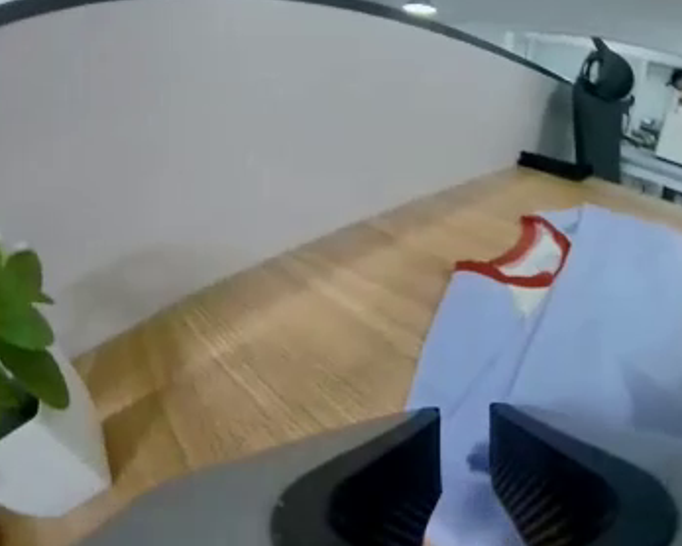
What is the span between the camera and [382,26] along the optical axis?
26.9 centimetres

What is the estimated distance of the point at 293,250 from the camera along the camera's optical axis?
332 millimetres

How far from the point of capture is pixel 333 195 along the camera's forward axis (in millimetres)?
338

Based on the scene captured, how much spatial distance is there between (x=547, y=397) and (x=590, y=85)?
36.71 inches

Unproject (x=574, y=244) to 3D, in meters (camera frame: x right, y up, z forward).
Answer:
(0.263, 0.033, 0.266)

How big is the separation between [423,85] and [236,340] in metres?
0.360

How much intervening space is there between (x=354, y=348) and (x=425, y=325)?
0.056 metres

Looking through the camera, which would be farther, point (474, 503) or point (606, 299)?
point (606, 299)

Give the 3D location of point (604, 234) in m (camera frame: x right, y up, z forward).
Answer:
(0.323, 0.050, 0.271)

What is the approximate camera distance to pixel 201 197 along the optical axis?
0.254 meters

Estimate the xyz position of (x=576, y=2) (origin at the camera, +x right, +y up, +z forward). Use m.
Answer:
(3.101, 4.255, 2.517)

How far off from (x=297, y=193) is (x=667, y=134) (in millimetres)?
1871

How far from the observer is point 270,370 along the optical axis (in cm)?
20.3

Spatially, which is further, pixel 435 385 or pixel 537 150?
pixel 537 150

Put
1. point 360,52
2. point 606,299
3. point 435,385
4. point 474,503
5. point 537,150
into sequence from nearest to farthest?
point 474,503 → point 435,385 → point 606,299 → point 360,52 → point 537,150

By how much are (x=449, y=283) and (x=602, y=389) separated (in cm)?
15.5

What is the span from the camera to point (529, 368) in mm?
158

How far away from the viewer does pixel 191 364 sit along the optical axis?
21.4 cm

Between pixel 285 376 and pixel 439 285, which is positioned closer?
pixel 285 376

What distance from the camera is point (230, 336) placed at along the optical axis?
233 millimetres

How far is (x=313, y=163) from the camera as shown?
30.6 cm

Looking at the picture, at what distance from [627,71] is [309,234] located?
1.173 metres

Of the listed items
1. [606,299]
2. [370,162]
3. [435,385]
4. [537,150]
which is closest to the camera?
[435,385]
